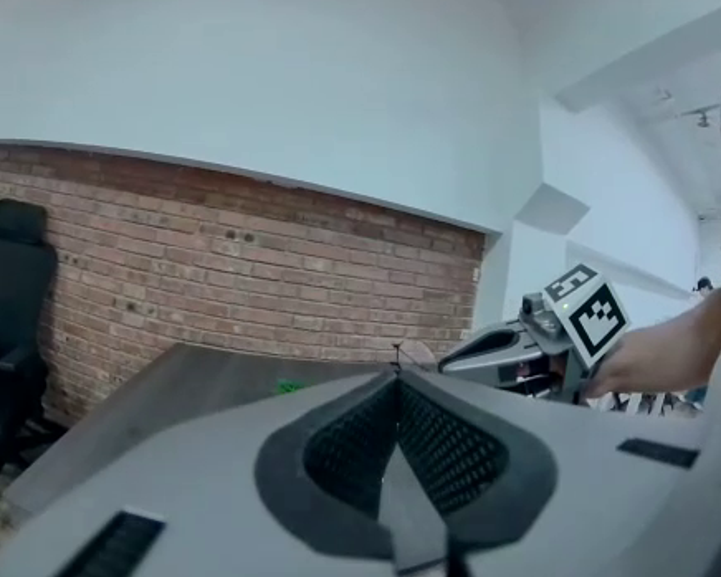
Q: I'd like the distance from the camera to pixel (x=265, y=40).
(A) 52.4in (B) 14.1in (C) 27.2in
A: (C)
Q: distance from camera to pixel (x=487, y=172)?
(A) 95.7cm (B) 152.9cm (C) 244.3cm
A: (A)
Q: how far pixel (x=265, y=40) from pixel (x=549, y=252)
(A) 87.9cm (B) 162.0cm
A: (B)
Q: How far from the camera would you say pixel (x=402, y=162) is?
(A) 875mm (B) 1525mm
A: (A)
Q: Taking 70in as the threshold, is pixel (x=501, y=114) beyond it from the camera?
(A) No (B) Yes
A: (A)
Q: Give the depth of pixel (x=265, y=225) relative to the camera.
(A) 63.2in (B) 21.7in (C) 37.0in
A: (C)
